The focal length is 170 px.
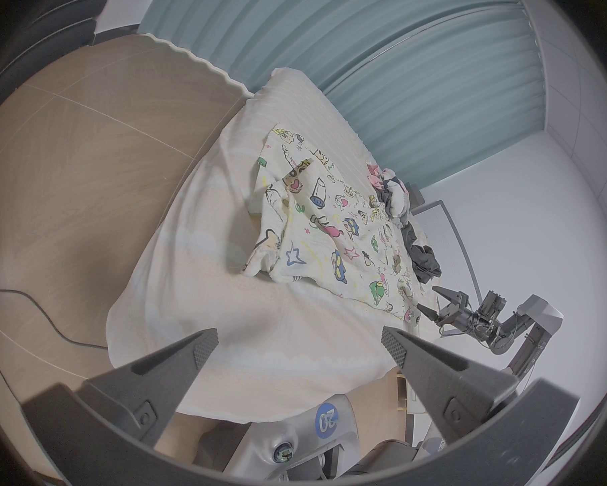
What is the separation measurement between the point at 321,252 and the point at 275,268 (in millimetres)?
75

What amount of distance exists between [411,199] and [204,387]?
7.869ft

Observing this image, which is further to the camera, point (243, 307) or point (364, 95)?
point (364, 95)

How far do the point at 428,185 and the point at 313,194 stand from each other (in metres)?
2.493

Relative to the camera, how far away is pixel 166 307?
0.101 metres

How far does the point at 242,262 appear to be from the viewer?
0.476 ft

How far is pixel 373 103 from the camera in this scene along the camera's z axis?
3.866ft

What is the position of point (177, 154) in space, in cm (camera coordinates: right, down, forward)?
(-49.2, -34.9, 54.1)

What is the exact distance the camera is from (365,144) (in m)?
1.543

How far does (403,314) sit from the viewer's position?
38.2 centimetres

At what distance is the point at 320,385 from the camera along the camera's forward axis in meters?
0.151

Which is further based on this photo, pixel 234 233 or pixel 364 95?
pixel 364 95

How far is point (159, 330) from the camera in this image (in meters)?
0.092

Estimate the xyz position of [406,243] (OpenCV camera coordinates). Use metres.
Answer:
(0.545, -0.002, 0.844)

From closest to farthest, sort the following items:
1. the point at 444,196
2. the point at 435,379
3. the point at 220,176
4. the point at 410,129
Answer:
the point at 435,379 → the point at 220,176 → the point at 410,129 → the point at 444,196

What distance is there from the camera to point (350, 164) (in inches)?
23.15

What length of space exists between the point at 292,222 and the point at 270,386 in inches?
5.91

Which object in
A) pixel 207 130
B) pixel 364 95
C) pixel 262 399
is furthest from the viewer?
pixel 364 95

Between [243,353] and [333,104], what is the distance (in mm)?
1687

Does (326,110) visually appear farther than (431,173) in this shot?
No

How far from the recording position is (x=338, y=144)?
59.1cm

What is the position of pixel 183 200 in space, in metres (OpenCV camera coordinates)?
(-0.142, -0.051, 0.178)

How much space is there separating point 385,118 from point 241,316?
184.3 centimetres
